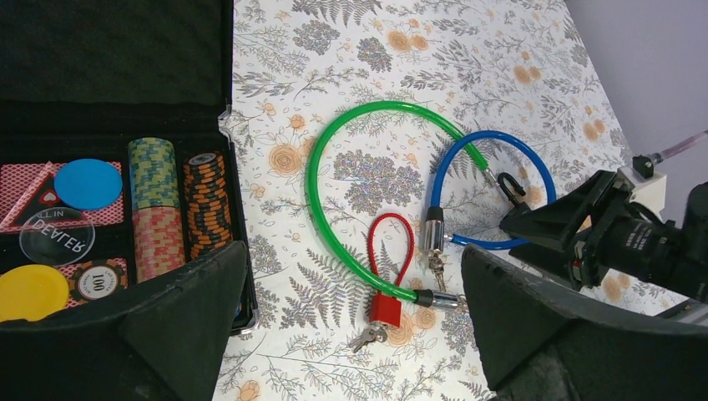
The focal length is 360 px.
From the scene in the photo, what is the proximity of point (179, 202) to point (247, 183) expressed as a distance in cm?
8.2

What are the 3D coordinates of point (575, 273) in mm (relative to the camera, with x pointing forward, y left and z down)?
(380, -235, 74)

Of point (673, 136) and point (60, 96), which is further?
point (673, 136)

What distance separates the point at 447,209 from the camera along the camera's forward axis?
50.1 centimetres

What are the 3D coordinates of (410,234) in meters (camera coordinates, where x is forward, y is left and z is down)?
(0.459, -0.070, 0.038)

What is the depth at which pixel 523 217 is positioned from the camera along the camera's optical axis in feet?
1.344

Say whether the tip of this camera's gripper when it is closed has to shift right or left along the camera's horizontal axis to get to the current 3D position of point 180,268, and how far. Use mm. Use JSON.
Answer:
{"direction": "left", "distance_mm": 52}

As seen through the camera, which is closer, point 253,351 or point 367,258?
point 253,351

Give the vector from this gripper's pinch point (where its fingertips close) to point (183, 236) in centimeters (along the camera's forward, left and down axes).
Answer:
(18.3, 15.9, 1.1)

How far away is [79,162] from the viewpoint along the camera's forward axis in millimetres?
322

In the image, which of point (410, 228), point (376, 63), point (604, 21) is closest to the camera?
point (410, 228)

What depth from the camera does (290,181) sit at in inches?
16.62

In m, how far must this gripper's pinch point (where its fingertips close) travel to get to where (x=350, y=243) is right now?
0.280

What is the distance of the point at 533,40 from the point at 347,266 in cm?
62.6

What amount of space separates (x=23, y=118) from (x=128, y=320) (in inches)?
13.44

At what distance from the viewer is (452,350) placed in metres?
0.438

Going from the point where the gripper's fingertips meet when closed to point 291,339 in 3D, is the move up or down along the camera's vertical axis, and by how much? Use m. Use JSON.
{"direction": "down", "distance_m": 0.121}

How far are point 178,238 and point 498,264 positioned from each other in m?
0.291

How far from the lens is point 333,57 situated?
504 millimetres

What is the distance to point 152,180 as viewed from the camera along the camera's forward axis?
32.1 cm

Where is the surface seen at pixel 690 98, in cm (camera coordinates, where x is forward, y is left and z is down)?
(66.8, -63.0, -20.0)

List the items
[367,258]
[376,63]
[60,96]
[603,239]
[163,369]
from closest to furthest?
1. [163,369]
2. [60,96]
3. [603,239]
4. [367,258]
5. [376,63]

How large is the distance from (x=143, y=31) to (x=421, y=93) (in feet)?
1.234

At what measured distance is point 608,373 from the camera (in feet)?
0.200

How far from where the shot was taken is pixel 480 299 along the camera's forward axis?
124mm

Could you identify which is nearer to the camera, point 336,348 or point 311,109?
point 336,348

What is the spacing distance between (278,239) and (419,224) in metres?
0.187
